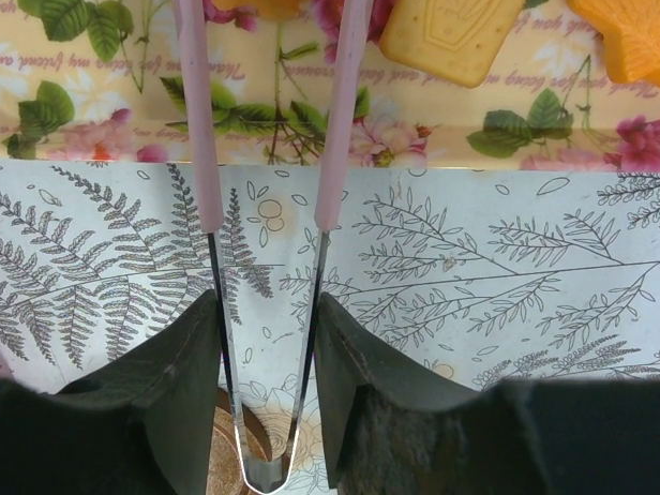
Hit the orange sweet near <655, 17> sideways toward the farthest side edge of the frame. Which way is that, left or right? left
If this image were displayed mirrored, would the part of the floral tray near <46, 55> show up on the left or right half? right
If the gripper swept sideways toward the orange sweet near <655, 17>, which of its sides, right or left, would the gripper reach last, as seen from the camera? right
